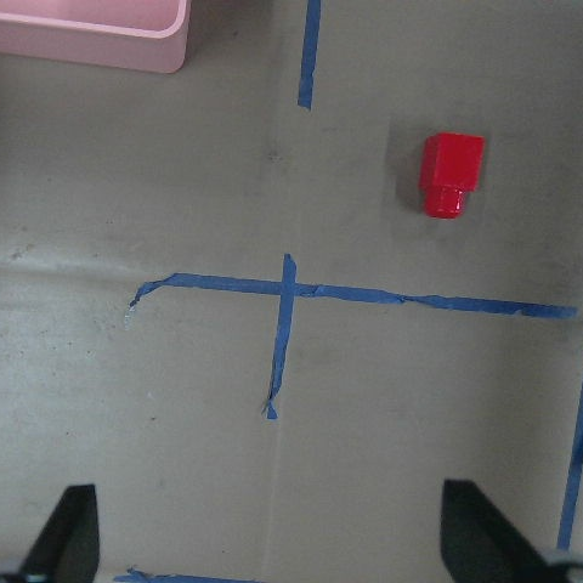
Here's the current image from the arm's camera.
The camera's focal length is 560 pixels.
Prompt: What's the straight-line gap from fingertip to the red block, in cm? Round it.
Response: 31 centimetres

